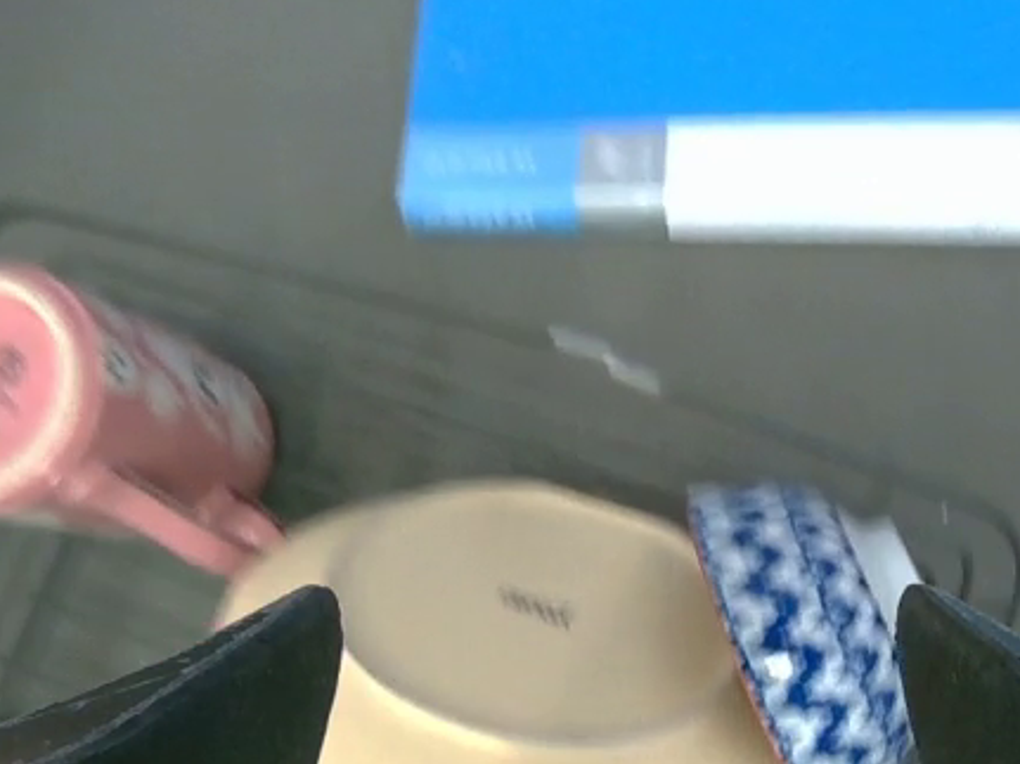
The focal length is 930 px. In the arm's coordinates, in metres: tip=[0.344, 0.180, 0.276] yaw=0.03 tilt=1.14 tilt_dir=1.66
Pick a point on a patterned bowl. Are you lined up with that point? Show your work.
Patterned bowl: pixel (803, 642)
Where the gripper would land, going straight down: (682, 660)
Offset right in the picture ≈ 0.034 m
Offset up in the picture ≈ 0.004 m
Picture right, in the arm's axes = (cos(yaw), sin(yaw)) = (cos(0.03), sin(0.03)) = (1.000, 0.030)
Picture up, in the arm's axes = (-sin(yaw), cos(yaw)) = (-0.030, 1.000)
Move = offset right × picture right + offset up × picture up = 0.034 × (1.000, 0.030) + 0.004 × (-0.030, 1.000) = (0.034, 0.005) m
Goal = tip + move = (0.344, 0.180) + (0.034, 0.005) = (0.378, 0.185) m
Distance to move = √(0.034² + 0.005²) = 0.034 m
Lined up (within 0.02 m)? 0.034 ≥ 0.02, so no
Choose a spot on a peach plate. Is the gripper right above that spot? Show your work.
Peach plate: pixel (536, 708)
Where the gripper would land, going straight down: (682, 660)
Offset right in the picture ≈ -0.038 m
Offset up in the picture ≈ -0.015 m
Picture right, in the arm's axes = (cos(yaw), sin(yaw)) = (cos(0.03), sin(0.03)) = (1.000, 0.030)
Picture up, in the arm's axes = (-sin(yaw), cos(yaw)) = (-0.030, 1.000)
Move = offset right × picture right + offset up × picture up = -0.038 × (1.000, 0.030) + (-0.015) × (-0.030, 1.000) = (-0.038, -0.016) m
Goal = tip + move = (0.344, 0.180) + (-0.038, -0.016) = (0.306, 0.164) m
Distance to move = √((-0.038)² + (-0.016)²) = 0.041 m
Lined up (within 0.02 m)? 0.041 ≥ 0.02, so no
